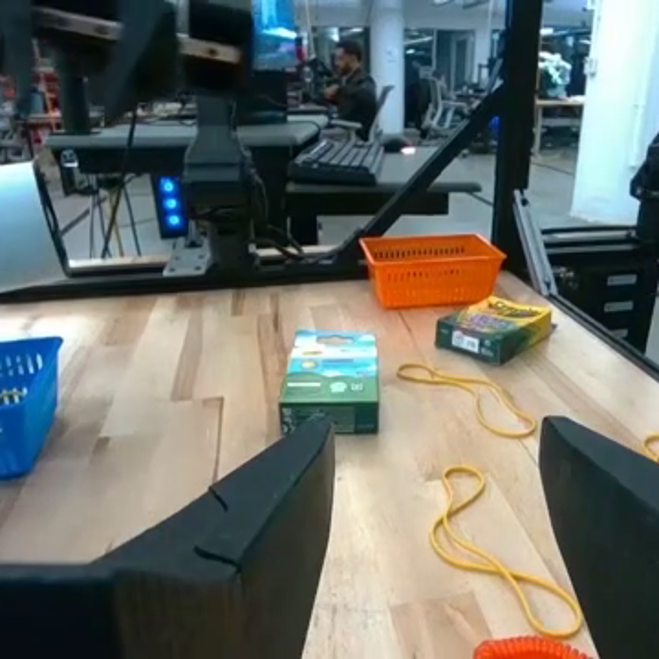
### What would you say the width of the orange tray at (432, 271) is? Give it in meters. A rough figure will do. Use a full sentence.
To fit around the orange tray at (432, 271), the fingers should spread 0.15m.

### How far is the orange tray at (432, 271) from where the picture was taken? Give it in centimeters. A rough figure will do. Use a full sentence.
The z-distance from the camera to the orange tray at (432, 271) is 67cm.

